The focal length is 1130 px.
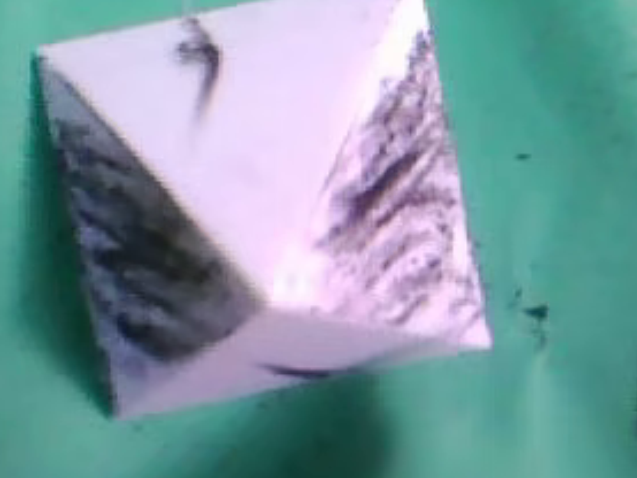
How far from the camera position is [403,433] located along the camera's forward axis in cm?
19.2

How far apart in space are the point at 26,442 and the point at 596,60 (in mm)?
109

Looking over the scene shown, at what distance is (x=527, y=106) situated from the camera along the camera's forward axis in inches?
7.22

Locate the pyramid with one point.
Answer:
(263,187)

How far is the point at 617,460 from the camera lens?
0.198 m

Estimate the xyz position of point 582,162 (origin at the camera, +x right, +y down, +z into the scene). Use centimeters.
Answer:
(4.3, -1.3, 18.6)

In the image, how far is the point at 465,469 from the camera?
194 millimetres

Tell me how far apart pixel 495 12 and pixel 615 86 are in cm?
2.3

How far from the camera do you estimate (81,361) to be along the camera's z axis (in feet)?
0.600

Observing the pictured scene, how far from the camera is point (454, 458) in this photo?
19.3cm

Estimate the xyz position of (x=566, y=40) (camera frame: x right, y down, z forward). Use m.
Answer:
(0.040, -0.032, 0.180)

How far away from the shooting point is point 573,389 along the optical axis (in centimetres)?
19.5

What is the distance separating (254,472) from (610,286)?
0.066m

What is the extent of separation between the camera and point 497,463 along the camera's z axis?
0.642 feet

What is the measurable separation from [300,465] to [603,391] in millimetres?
51
